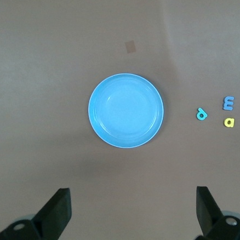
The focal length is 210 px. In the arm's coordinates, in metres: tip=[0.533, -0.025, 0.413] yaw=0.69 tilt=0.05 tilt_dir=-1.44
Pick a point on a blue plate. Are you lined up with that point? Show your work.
Blue plate: pixel (125, 110)
Spot straight below the gripper: (148, 113)
Gap right in the picture ≈ -0.063 m
Gap up in the picture ≈ 0.008 m
Picture right, in the arm's axes = (cos(yaw), sin(yaw)) = (cos(0.69), sin(0.69)) = (0.771, 0.637)
Picture up, in the arm's axes = (-sin(yaw), cos(yaw)) = (-0.637, 0.771)
Move = gap right · picture right + gap up · picture up = -0.063 · (0.771, 0.637) + 0.008 · (-0.637, 0.771) = (-0.054, -0.034) m
New position = tip + move = (0.533, -0.025) + (-0.054, -0.034) = (0.479, -0.059) m
Length of the move = √((-0.054)² + (-0.034)²) = 0.064 m
Lined up (within 0.02 m)? 0.064 ≥ 0.02, so no
